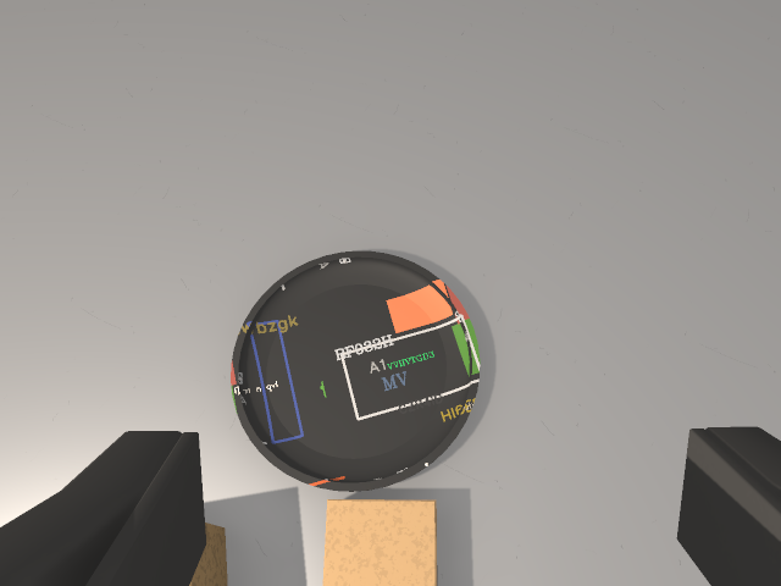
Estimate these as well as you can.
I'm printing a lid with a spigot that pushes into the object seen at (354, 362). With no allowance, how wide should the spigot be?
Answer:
about 5.1 inches
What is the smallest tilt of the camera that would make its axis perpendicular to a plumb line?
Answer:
about 66°
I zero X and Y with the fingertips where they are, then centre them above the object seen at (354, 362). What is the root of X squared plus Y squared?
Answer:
about 4.3 inches
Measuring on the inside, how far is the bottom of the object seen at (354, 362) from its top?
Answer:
about 0.3 inches
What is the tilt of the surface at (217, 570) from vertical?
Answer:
about 0°
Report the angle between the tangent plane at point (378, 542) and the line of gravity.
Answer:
about 90°
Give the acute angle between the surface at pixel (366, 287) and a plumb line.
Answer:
about 87°
